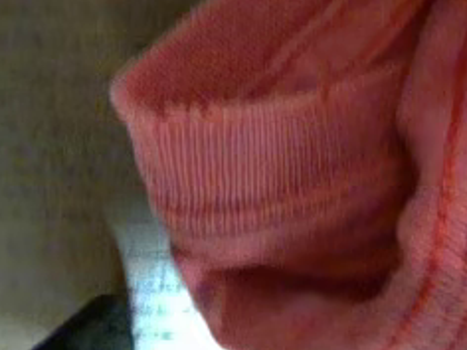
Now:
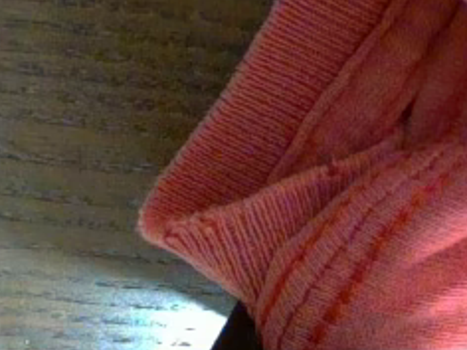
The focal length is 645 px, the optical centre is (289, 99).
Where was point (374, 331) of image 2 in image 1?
moved
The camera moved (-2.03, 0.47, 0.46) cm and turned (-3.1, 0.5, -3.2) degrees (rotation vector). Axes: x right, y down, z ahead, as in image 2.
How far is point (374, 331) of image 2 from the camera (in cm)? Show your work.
In image 1: it moved, so can't triangulate
Depth by eye ≈ 8.4 cm
